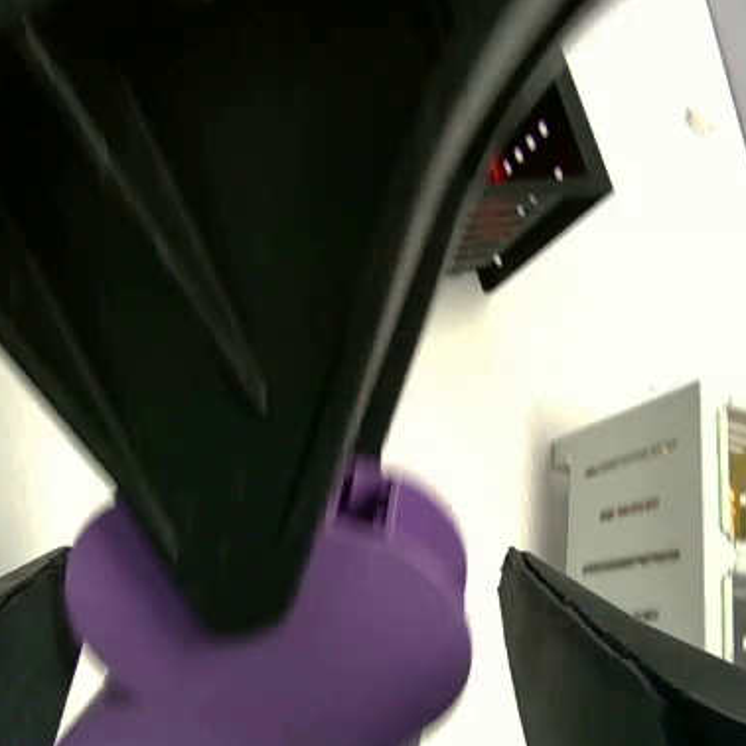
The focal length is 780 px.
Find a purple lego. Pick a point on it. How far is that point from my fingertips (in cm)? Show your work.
Where the fingertips would meet: pixel (293, 567), depth ≈ 14.9 cm
Purple lego: pixel (289, 727), depth ≈ 12.3 cm
Forward = object depth - fingertip depth = 12.3 - 14.9 = -2.6 cm
Right of the fingertips ≈ 0.0 cm
Down from the fingertips ≈ 2.3 cm
Straight-line distance = √(forward² + right² + down²) = √((-2.6)² + 0.0² + 2.3²) = 3.5 cm
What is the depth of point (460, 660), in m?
0.12
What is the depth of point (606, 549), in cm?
45.8
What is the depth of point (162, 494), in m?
0.10
